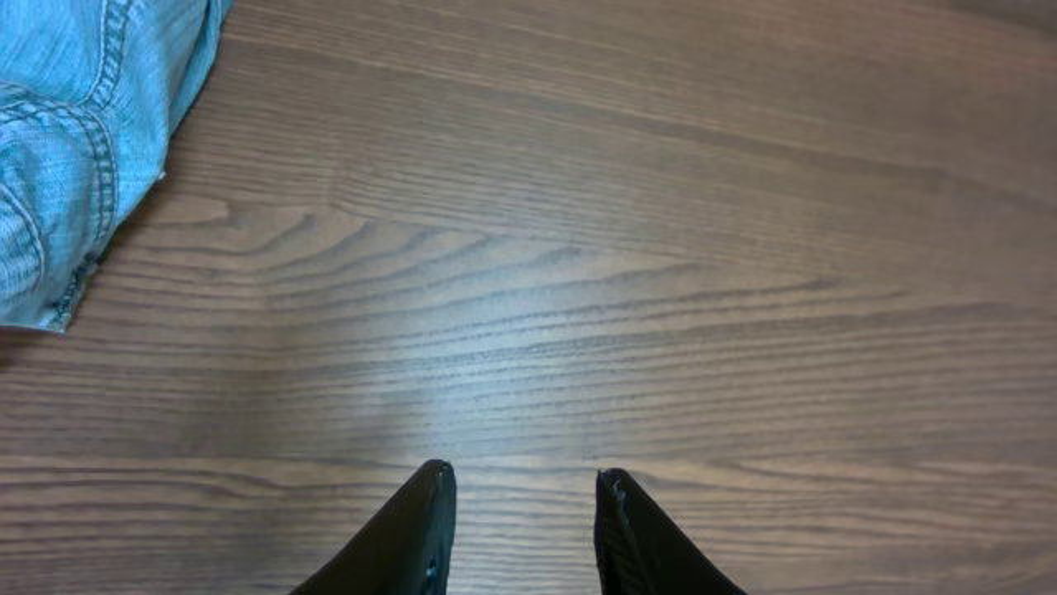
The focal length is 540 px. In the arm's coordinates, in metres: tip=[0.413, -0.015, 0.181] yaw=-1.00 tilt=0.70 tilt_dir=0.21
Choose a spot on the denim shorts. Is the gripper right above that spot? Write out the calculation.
Denim shorts: pixel (104, 58)
Spot straight below the gripper: (419, 432)
Error right in the picture ≈ -0.139 m
Error up in the picture ≈ 0.151 m
Picture right, in the arm's axes = (cos(yaw), sin(yaw)) = (cos(-1.00), sin(-1.00)) = (0.540, -0.841)
Picture up, in the arm's axes = (-sin(yaw), cos(yaw)) = (0.841, 0.540)
Move = error right * picture right + error up * picture up = -0.139 * (0.540, -0.841) + 0.151 * (0.841, 0.540) = (0.052, 0.198) m
New position = tip + move = (0.413, -0.015) + (0.052, 0.198) = (0.465, 0.183) m
Length of the move = sqrt(0.052^2 + 0.198^2) = 0.205 m
Lined up (within 0.02 m)? 0.205 >= 0.02, so no
